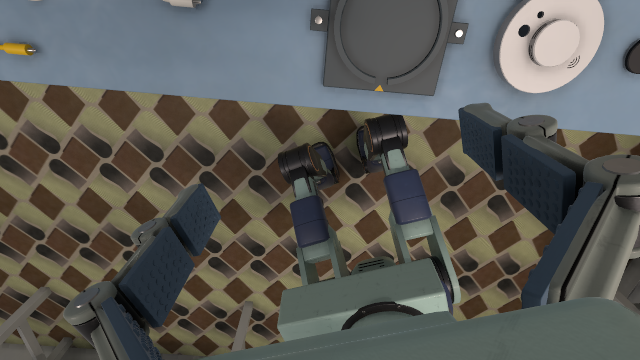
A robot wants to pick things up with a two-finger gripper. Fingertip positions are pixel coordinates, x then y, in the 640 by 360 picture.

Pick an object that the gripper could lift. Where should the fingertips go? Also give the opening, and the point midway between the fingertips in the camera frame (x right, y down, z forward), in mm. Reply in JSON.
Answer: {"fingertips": [[537, 75], [565, 8]], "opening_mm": 75, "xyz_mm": [280, -165, 382]}

